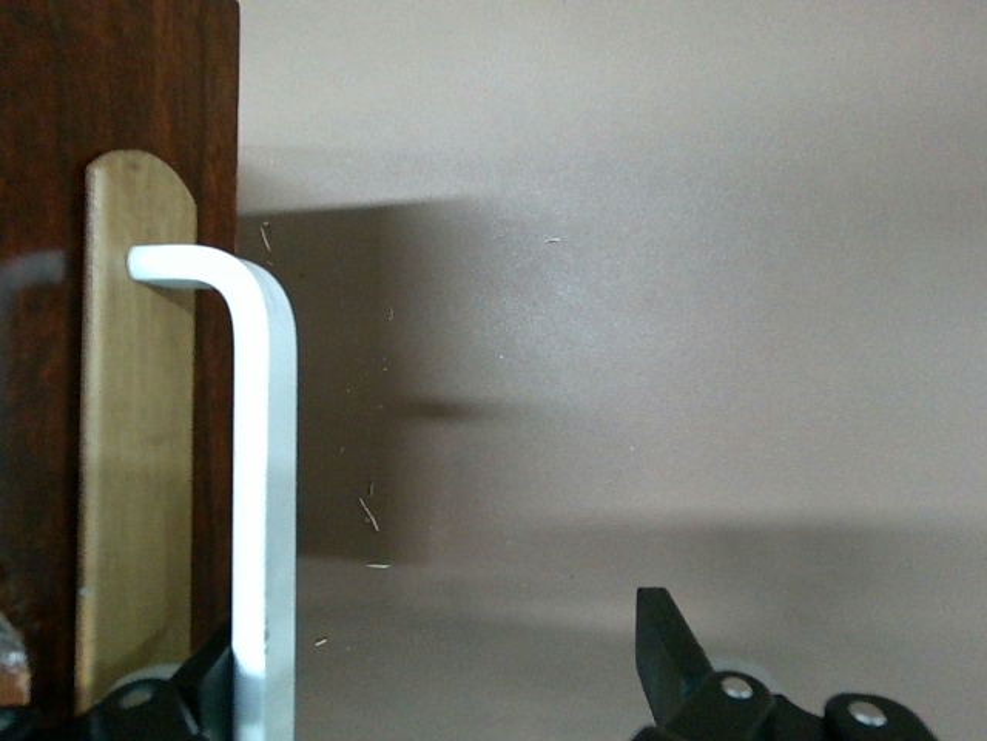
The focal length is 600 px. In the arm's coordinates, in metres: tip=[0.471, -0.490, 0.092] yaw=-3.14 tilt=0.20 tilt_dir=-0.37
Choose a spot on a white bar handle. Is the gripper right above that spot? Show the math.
White bar handle: pixel (266, 348)
Spot straight below the gripper: (518, 515)
Offset right in the picture ~ -0.023 m
Offset up in the picture ~ 0.069 m
Picture right, in the arm's axes = (cos(yaw), sin(yaw)) = (cos(-3.14), sin(-3.14)) = (-1.000, -0.002)
Picture up, in the arm's axes = (-sin(yaw), cos(yaw)) = (0.002, -1.000)
Move = offset right * picture right + offset up * picture up = -0.023 * (-1.000, -0.002) + 0.069 * (0.002, -1.000) = (0.023, -0.069) m
Goal = tip + move = (0.471, -0.490) + (0.023, -0.069) = (0.494, -0.559) m
Distance to move = sqrt(0.023**2 + (-0.069)**2) = 0.073 m
Lined up (within 0.02 m)? 0.073 >= 0.02, so no
